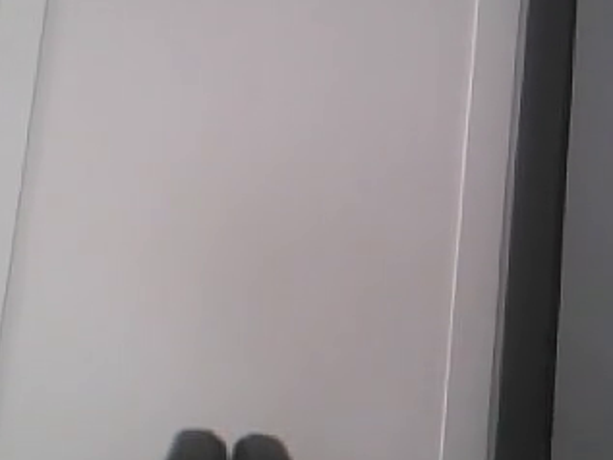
The spot at pixel (37, 29) is how far from the camera? Reply in plain English.
Somewhere near 119.3 cm.
The spot at pixel (45, 435) is how far from the camera? Reply in plain English.
Somewhere near 113.8 cm.
The spot at pixel (14, 306) is how far from the camera? Reply in plain English.
Somewhere near 114.8 cm.
The spot at pixel (74, 80) is how far from the camera? Reply in plain English.
Somewhere near 119.5 cm.
The spot at pixel (236, 151) is how far from the camera? Reply in plain English.
Somewhere near 122.8 cm.
The spot at pixel (107, 223) is how far from the camera? Reply in plain English.
Somewhere near 118.1 cm.
The spot at pixel (401, 294) is less than 200 cm from camera, true? True or false?
True
